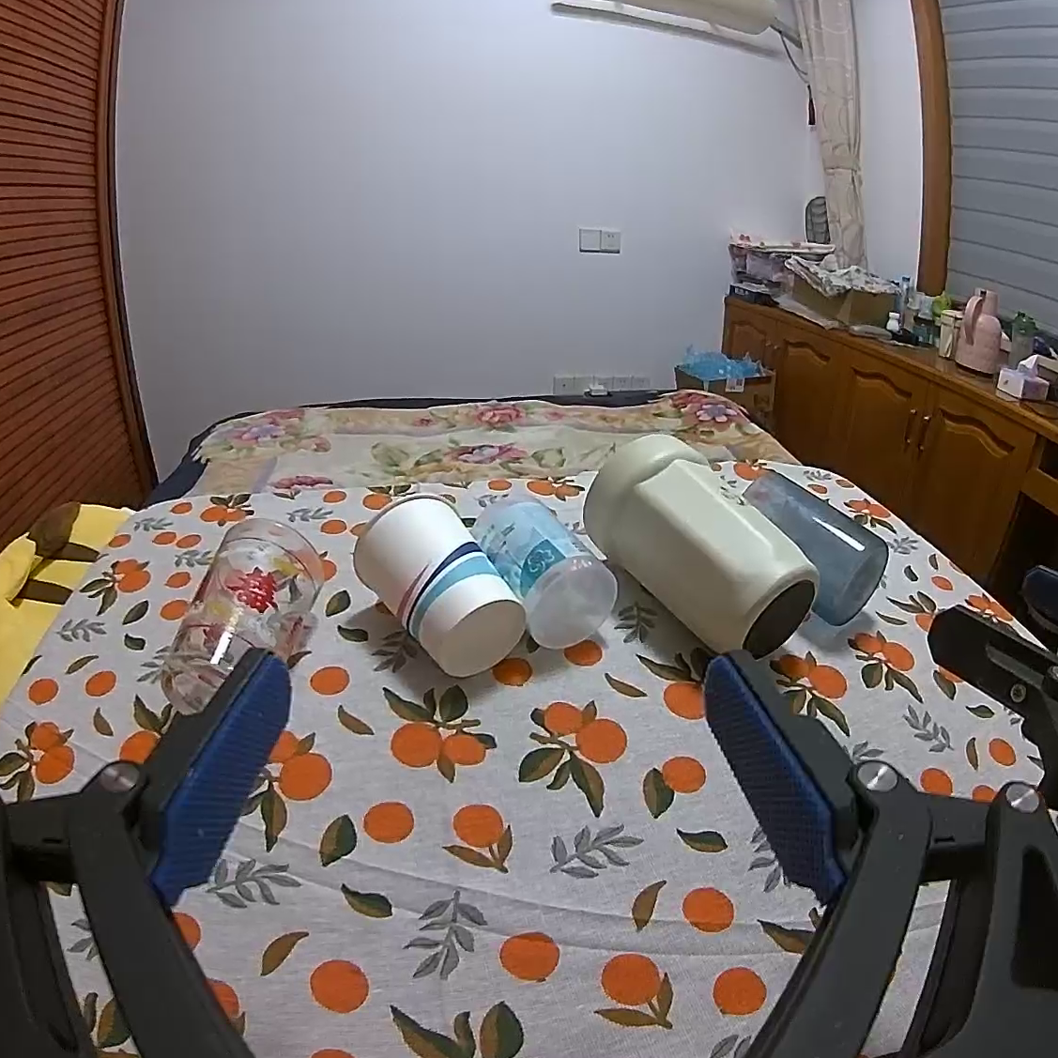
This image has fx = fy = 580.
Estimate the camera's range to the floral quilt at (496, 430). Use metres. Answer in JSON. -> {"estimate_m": 1.347}
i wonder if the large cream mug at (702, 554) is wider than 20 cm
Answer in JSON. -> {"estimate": false}
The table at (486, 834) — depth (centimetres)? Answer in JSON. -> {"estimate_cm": 20.4}
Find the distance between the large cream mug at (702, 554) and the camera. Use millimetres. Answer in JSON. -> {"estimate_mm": 282}
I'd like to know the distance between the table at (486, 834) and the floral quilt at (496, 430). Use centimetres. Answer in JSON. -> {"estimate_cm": 118.0}
